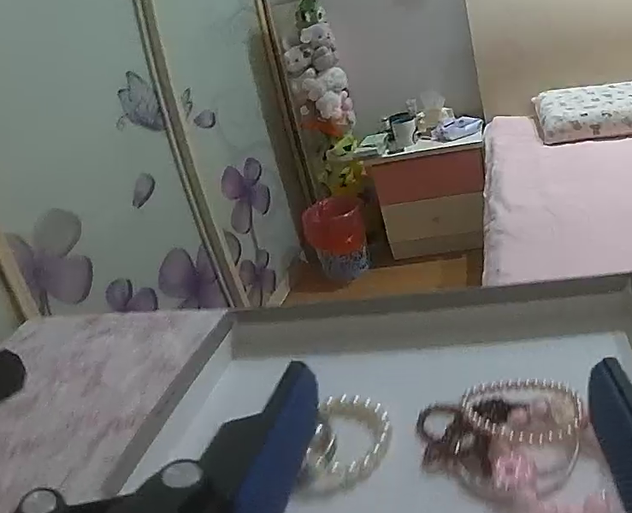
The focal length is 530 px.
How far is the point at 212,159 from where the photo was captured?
70.72 inches

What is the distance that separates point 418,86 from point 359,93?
0.26 metres

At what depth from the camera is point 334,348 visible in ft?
1.32

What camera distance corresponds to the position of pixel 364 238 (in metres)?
2.14

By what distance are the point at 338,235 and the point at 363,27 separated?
89.9 centimetres

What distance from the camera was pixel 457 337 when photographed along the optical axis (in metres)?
0.36

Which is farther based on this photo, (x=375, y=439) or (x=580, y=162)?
(x=580, y=162)

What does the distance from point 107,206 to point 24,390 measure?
0.93m

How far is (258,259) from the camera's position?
79.91 inches

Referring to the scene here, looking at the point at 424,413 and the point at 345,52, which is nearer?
the point at 424,413

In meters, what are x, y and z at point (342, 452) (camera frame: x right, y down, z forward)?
(0.012, 0.118, 0.303)

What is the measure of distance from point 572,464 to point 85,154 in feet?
4.40

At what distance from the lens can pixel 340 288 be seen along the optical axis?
6.922 ft

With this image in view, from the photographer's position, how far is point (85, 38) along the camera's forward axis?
126.6 cm

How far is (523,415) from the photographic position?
10.35 inches

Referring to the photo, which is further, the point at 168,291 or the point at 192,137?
the point at 192,137

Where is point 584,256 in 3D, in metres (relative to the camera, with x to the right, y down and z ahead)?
(0.543, 0.003, 0.973)

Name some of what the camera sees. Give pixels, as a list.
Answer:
- dark red bead strand (447,433)
- white pearl bracelet (363,437)
- pink pearl bracelet (526,411)
